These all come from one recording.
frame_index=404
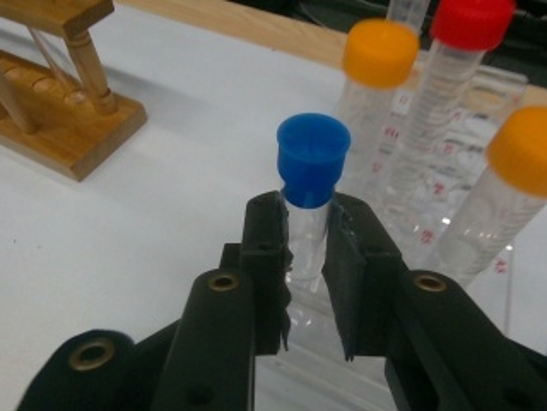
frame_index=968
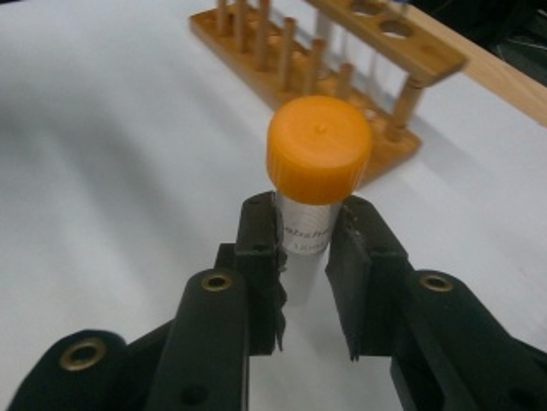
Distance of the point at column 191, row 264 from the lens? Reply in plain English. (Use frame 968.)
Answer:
The z-distance from the camera to the point at column 191, row 264 is 8.8 in.
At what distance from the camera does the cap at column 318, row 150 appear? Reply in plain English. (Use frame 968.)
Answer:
In camera coordinates, the cap at column 318, row 150 has a depth of 2.2 in.
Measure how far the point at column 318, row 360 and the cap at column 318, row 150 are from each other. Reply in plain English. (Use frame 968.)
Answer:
The straight-line distance between the point at column 318, row 360 and the cap at column 318, row 150 is 6.6 in.
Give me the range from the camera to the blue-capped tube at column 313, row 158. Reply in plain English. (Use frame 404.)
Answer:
Relative to the camera, the blue-capped tube at column 313, row 158 sits at a depth of 2.6 in.
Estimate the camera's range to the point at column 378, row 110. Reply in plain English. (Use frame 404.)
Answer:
Along the camera's viewing axis, the point at column 378, row 110 is 4.7 in out.
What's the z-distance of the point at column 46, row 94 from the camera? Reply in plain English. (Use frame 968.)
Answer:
The point at column 46, row 94 appears at a camera distance of 11.7 in.
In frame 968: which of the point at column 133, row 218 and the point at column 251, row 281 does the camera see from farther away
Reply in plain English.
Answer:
Comparing the point at column 251, row 281 and the point at column 133, row 218, the more distant object is the point at column 133, row 218.
